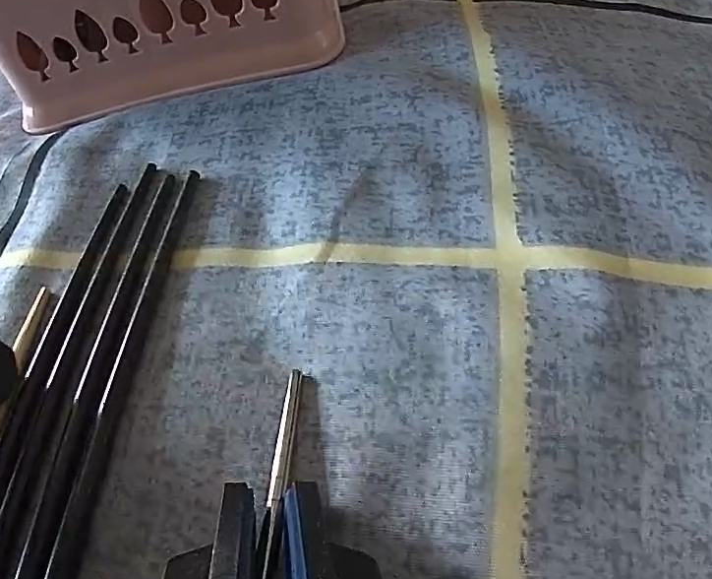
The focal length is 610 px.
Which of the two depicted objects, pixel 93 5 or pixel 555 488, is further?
pixel 93 5

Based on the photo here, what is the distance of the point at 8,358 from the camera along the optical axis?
5.76 inches

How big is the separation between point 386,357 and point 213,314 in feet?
0.157

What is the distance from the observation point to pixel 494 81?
0.658ft

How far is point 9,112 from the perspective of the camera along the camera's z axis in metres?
0.254

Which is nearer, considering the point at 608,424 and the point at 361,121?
the point at 608,424

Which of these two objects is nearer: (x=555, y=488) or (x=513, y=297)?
(x=555, y=488)

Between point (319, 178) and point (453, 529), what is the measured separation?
0.110m

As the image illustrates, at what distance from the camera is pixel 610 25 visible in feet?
0.731

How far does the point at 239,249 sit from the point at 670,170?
0.132 metres

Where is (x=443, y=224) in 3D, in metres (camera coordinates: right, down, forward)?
(0.024, -0.018, 0.164)

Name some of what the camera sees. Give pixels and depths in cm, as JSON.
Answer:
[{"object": "black chopsticks", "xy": [110, 301], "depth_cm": 16.4}, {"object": "metal chopstick", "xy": [285, 429], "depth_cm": 13.2}]

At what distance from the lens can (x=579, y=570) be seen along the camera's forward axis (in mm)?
105

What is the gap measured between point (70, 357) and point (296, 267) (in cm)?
6.7

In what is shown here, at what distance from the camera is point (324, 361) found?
0.467 feet

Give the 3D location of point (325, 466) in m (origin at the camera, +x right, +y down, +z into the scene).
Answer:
(-0.006, 0.038, 0.126)

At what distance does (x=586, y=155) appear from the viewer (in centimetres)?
17.3

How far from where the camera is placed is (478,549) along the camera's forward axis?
0.365ft
